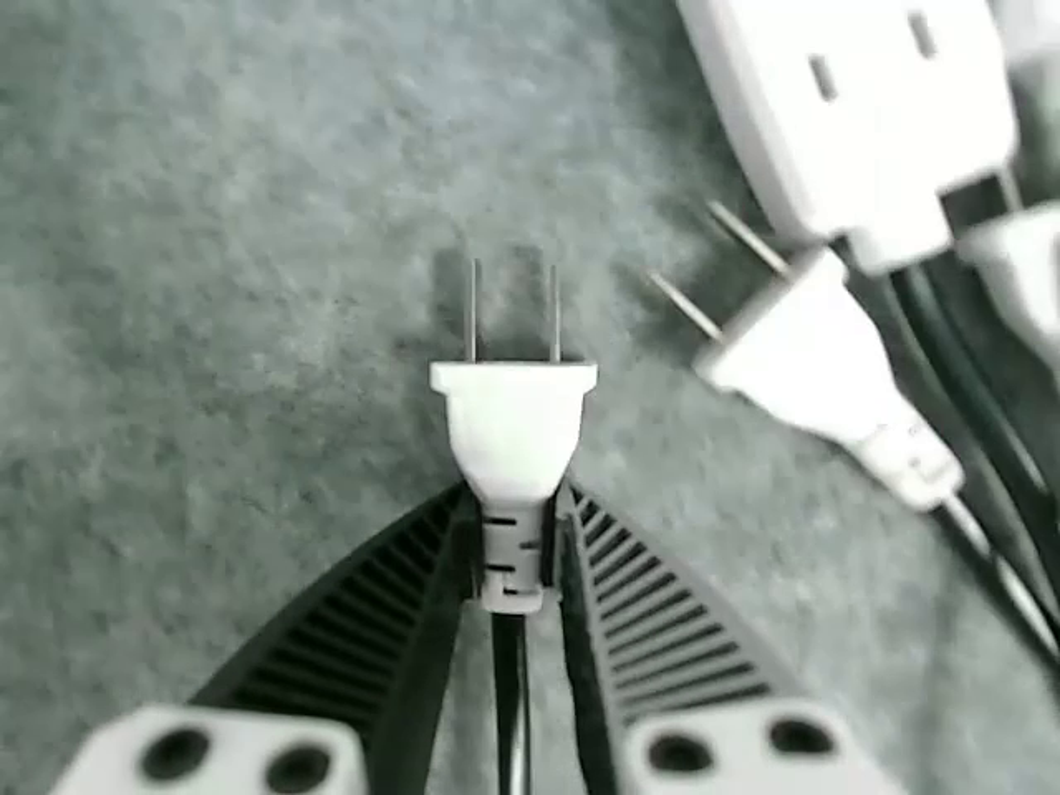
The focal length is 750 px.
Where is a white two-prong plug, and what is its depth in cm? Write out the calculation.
Pixel: (804, 355)
Endpoints: (782, 420), (855, 300)
Apparent span = √((855 - 782)² + (420 - 300)²) = 140 px
Real span ≈ 1.6 cm
Depth = focal length × real span / apparent span = 750 × 1.6 / 140 = 8.6 cm
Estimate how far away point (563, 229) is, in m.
0.092
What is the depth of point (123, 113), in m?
0.093
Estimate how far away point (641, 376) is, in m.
0.096
